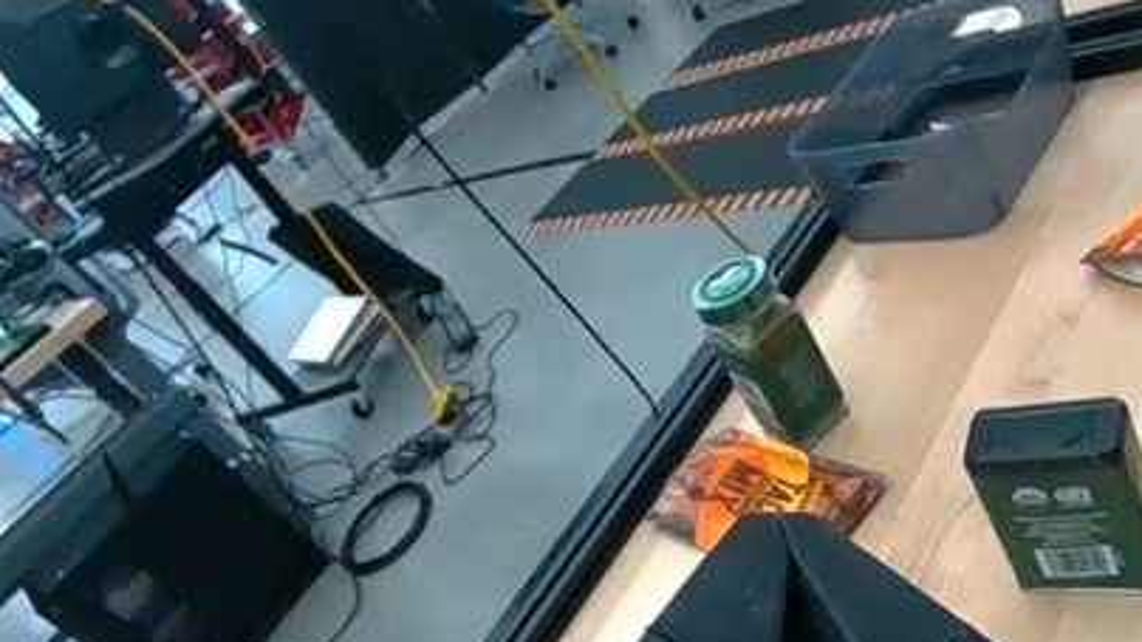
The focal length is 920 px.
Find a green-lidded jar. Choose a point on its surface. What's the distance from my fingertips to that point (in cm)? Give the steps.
Where the fingertips would meet: at (765, 564), depth: about 11.0 cm
Green-lidded jar: at (758, 329), depth: about 48.6 cm
Forward = object depth - fingertip depth = 48.6 - 11.0 = 37.6 cm
Right of the fingertips: about 3.1 cm
Down from the fingertips: about -5.9 cm
Total distance = sqrt(forward^2 + right^2 + down^2) = sqrt(37.6^2 + 3.1^2 + (-5.9)^2) = 38.2 cm
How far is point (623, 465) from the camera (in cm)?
57.7
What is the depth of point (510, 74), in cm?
587.7
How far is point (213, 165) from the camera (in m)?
2.815
